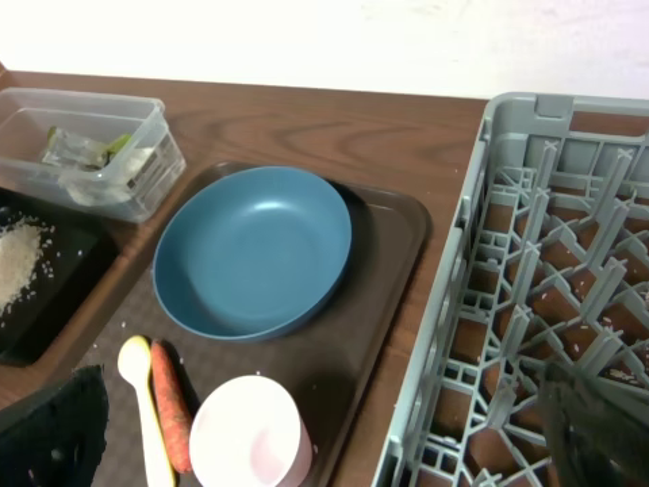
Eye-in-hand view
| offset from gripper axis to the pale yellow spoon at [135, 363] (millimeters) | 175 to the left and 214 down |
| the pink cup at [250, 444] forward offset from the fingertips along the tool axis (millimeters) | 131 |
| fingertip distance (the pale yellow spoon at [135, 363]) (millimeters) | 383 |
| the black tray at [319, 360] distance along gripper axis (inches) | 9.6 |
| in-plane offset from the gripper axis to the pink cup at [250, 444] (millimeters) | 41 to the left and 166 down |
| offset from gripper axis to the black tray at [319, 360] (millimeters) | 4 to the right and 190 down |
